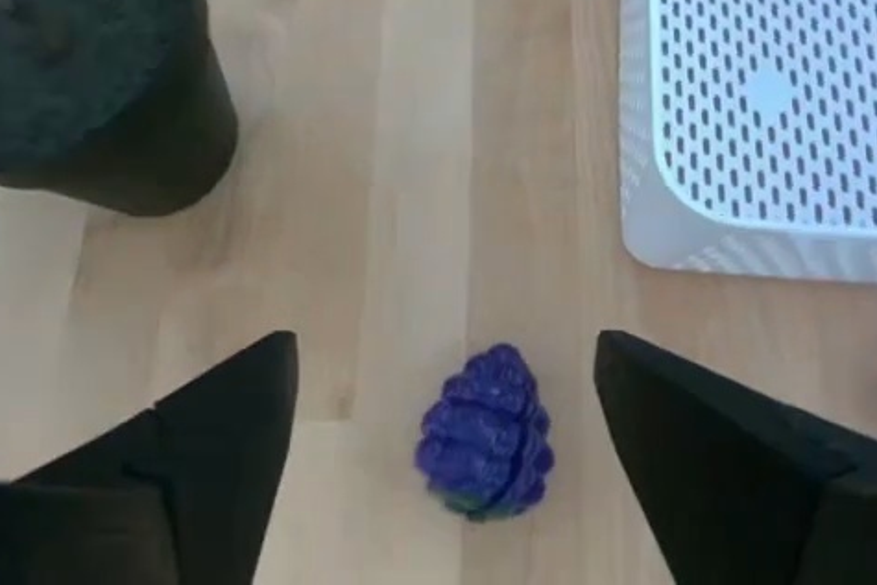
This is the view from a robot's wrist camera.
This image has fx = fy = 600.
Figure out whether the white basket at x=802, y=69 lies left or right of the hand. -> I'd say right.
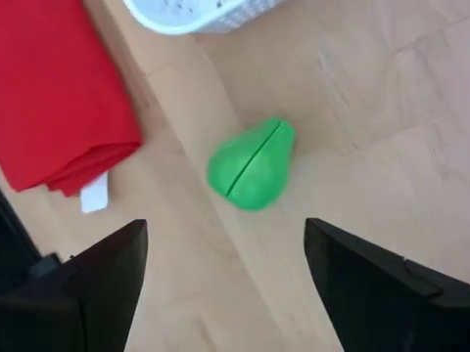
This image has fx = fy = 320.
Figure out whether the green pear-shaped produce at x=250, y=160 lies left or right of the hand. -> I'd say right.
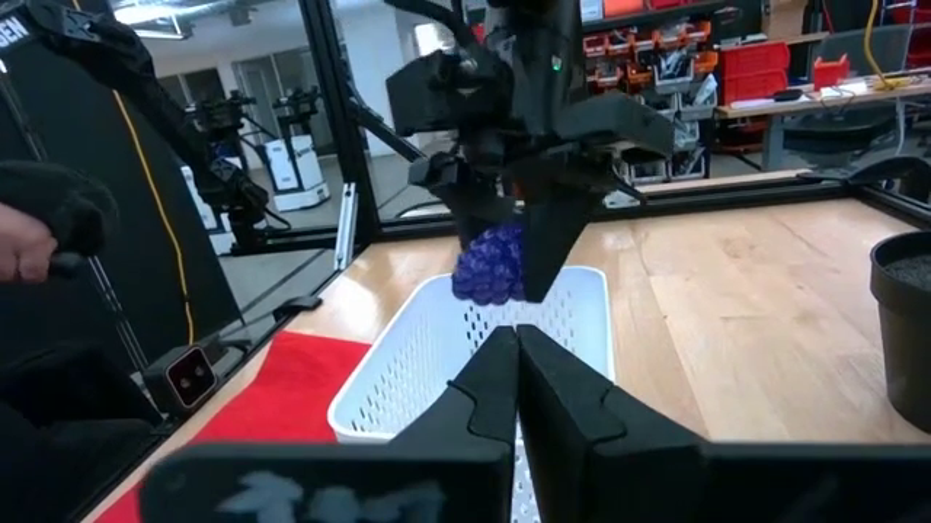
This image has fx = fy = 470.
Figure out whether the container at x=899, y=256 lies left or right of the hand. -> I'd say right.
